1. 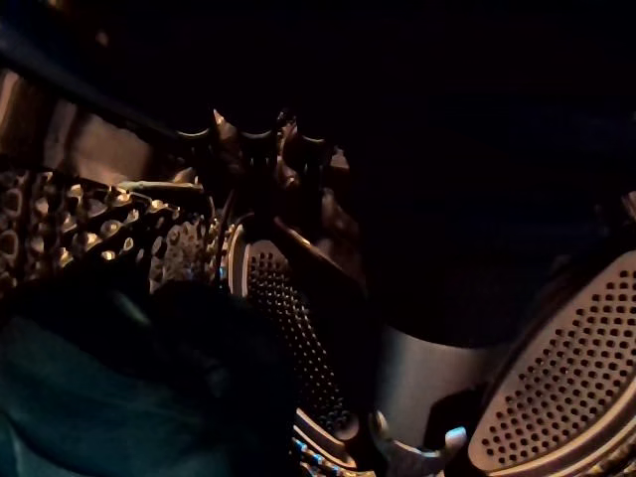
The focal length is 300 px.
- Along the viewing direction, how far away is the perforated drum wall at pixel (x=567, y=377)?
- 30 centimetres
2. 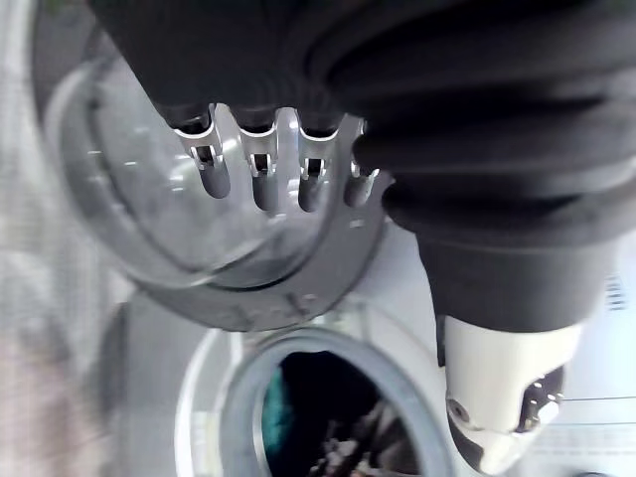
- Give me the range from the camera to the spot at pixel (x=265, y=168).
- 16 centimetres
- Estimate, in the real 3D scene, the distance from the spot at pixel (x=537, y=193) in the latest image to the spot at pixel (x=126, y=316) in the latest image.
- 74 centimetres
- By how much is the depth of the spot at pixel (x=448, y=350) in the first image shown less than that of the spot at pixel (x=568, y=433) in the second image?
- 16 centimetres
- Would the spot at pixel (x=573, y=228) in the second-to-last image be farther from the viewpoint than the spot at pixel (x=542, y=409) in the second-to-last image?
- no
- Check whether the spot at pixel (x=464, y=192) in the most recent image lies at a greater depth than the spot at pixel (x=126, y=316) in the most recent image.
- no
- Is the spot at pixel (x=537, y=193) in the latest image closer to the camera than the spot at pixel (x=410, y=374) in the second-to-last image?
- yes
